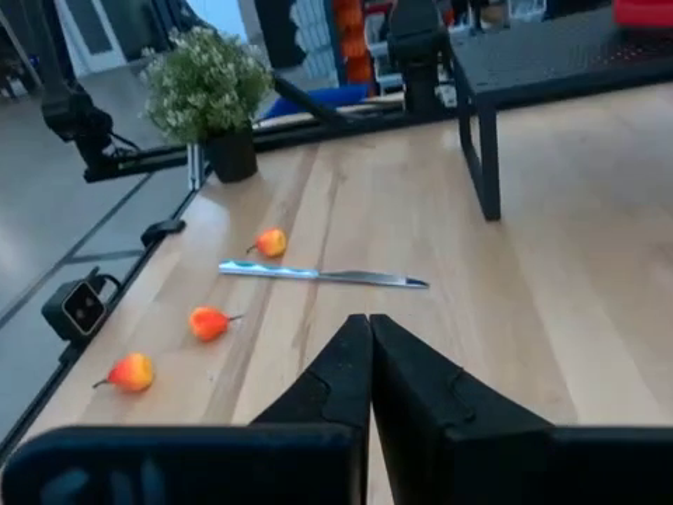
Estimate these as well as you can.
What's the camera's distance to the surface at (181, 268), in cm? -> 52.6 centimeters.
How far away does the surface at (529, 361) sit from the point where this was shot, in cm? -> 32.5 centimeters.
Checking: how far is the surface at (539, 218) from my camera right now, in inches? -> 18.2 inches.
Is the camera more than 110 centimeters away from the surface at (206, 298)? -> No.
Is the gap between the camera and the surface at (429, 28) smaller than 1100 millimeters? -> Yes.
